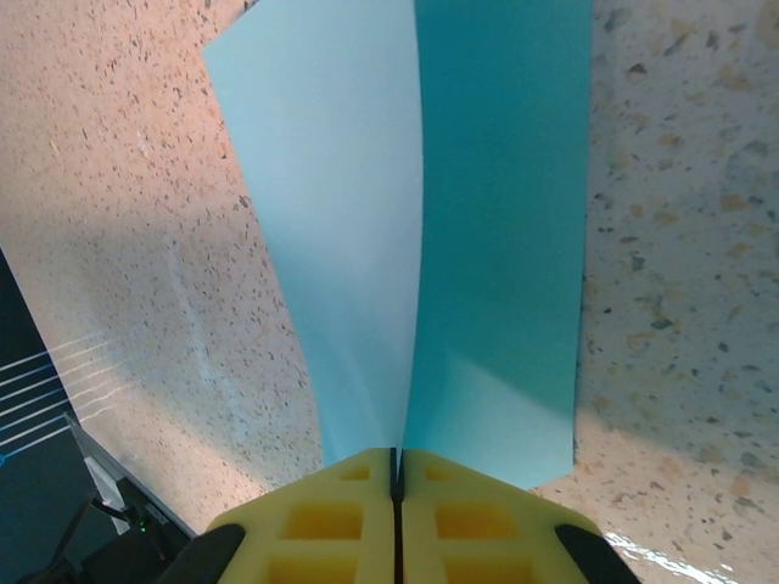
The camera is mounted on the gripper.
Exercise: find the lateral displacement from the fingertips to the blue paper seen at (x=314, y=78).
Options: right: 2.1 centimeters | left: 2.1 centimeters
left: 2.1 centimeters
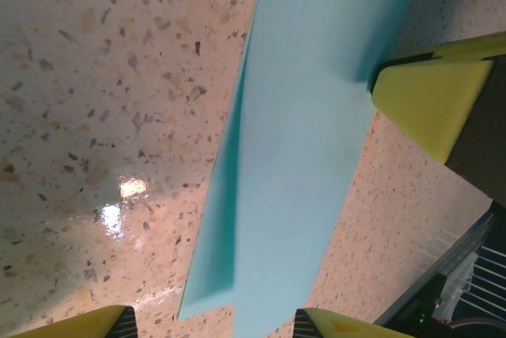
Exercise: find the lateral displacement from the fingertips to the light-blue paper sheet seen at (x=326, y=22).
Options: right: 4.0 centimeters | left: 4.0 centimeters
right: 4.0 centimeters
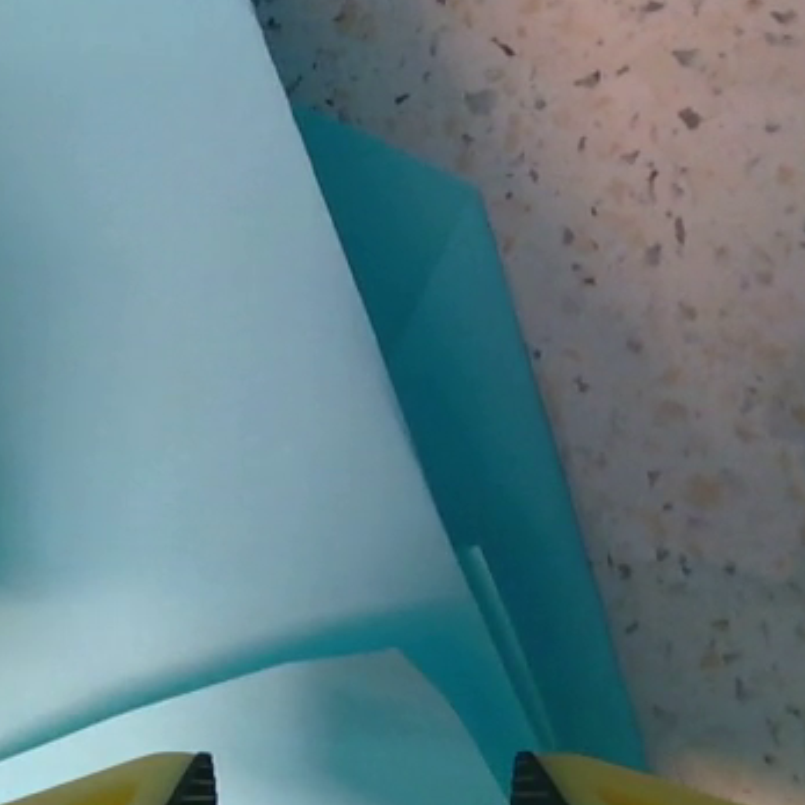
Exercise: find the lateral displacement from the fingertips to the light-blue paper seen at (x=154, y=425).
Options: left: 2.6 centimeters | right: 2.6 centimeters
left: 2.6 centimeters
